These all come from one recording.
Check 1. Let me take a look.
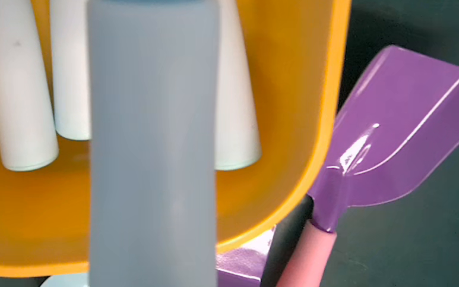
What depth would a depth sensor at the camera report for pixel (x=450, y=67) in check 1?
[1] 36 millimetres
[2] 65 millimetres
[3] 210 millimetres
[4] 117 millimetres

3

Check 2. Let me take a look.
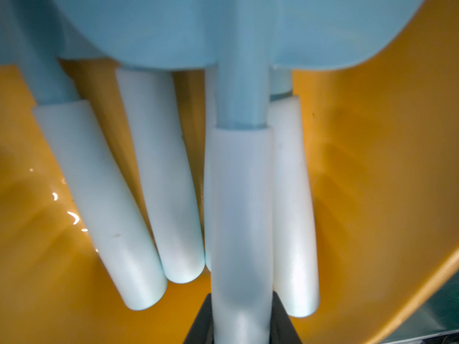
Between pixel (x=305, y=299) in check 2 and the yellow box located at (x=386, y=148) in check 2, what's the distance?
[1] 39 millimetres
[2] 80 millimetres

2

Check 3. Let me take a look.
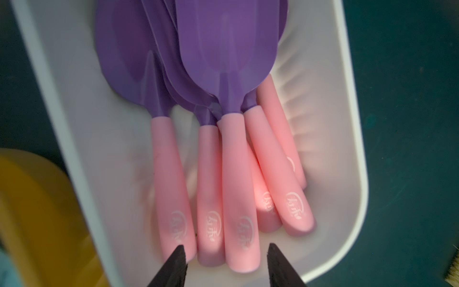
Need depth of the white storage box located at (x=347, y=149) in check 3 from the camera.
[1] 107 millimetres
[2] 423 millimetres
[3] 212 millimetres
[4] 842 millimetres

1

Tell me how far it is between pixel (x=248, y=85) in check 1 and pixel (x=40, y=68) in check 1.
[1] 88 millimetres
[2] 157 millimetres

1

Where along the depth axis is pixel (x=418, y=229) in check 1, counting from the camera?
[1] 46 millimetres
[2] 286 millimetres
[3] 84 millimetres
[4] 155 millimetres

2

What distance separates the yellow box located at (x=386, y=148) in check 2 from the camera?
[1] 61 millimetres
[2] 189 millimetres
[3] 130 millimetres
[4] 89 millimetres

1

